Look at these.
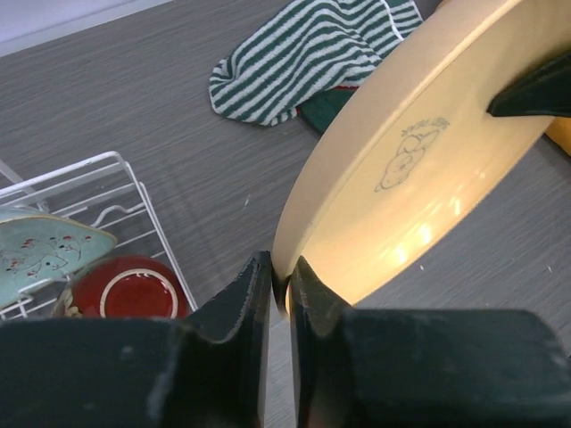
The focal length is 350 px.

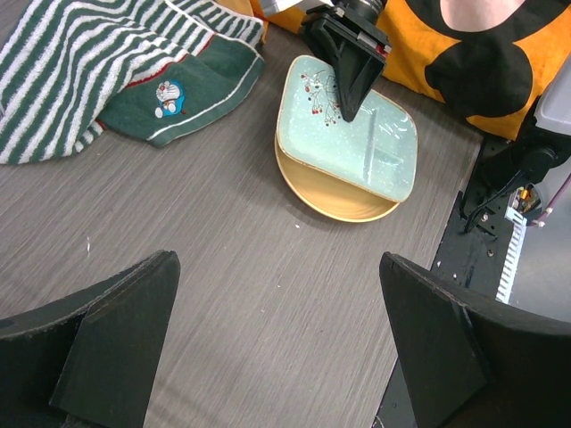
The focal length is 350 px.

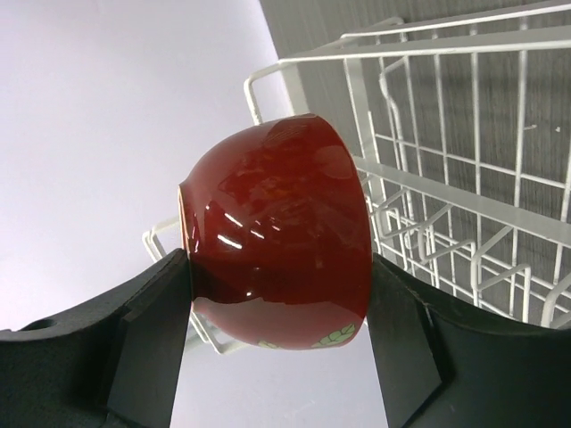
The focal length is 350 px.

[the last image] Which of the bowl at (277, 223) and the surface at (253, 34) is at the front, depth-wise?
The bowl at (277, 223)
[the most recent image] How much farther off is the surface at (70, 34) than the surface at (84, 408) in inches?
14.7 in
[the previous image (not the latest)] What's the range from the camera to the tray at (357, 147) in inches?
17.6 in
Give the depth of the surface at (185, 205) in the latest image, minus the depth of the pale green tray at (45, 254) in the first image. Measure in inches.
-6.1 in
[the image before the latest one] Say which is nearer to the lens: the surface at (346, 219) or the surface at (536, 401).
The surface at (536, 401)
